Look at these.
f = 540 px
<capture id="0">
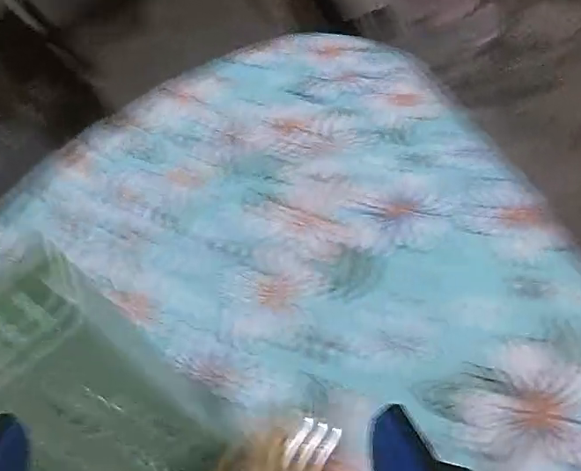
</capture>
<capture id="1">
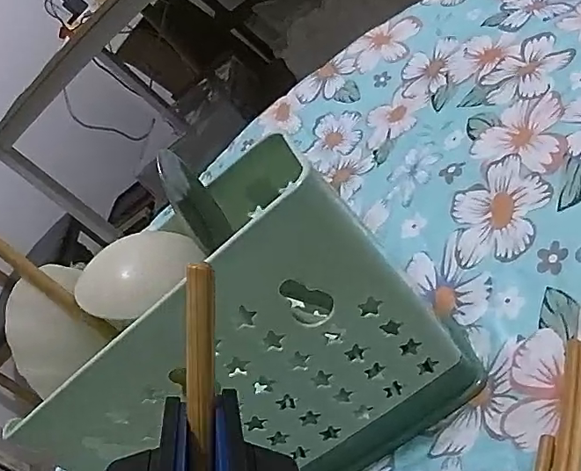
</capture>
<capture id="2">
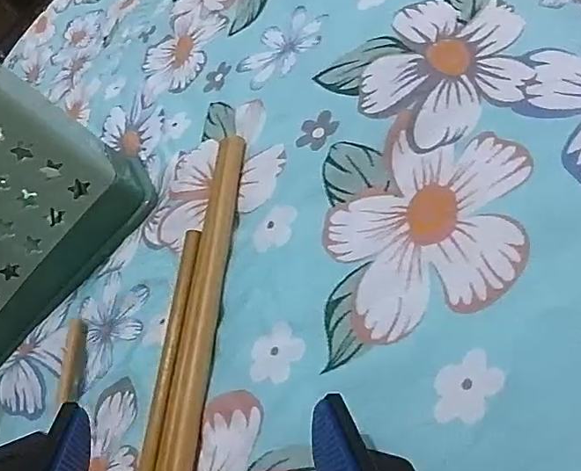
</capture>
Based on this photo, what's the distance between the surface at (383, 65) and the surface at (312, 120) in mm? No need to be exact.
That's roughly 35mm.
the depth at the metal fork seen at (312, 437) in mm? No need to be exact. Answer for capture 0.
About 262mm.
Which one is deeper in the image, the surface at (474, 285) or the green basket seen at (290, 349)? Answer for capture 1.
I'd go with the surface at (474, 285).
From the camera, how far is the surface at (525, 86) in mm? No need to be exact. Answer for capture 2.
Roughly 157mm.
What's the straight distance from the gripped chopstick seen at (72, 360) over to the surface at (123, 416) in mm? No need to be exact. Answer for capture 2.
roughly 46mm
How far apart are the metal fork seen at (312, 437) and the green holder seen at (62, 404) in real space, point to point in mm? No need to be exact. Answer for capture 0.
About 127mm, straight-line.
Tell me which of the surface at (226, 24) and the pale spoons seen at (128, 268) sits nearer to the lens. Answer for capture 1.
The pale spoons seen at (128, 268) are closer.
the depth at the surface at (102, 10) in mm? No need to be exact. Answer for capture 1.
Depth: 768mm.
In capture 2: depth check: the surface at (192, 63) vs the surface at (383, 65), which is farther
The surface at (192, 63) is the farther one.
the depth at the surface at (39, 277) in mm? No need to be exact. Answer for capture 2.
Looks like 245mm.
